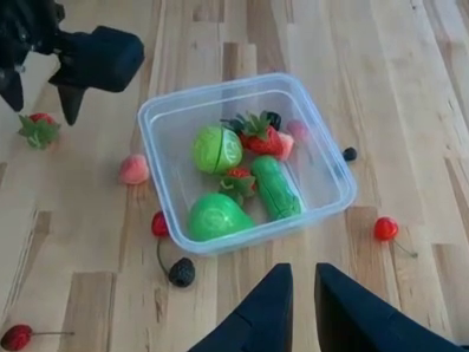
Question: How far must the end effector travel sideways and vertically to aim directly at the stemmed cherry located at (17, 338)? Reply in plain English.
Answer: In the wrist camera view, aligning the jaws with the stemmed cherry located at (17, 338) takes a move of 218 mm left and 149 mm down.

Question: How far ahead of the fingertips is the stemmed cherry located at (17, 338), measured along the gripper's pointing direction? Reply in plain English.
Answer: The axial distance from the jaws to the stemmed cherry located at (17, 338) is 159 mm.

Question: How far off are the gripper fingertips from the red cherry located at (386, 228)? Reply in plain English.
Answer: Measured from the fingertips, the red cherry located at (386, 228) is 299 mm away.

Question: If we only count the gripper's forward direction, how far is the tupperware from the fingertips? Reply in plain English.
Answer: Measured along the approach axis, the fingertips are short of the tupperware by 300 mm.

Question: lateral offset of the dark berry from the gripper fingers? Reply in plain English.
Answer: To line the gripper up with the dark berry, it needs to move 90 mm left.

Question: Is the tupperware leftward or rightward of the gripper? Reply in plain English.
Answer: From the hand's current position, the tupperware is to the left.

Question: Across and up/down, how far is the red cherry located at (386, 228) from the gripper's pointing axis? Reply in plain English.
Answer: Aligning the claw with the red cherry located at (386, 228) in gripper coordinates takes 108 mm right and 94 mm down.

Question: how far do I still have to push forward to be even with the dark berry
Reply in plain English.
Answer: The remaining forward travel before the fingers are even with the dark berry is 214 mm.

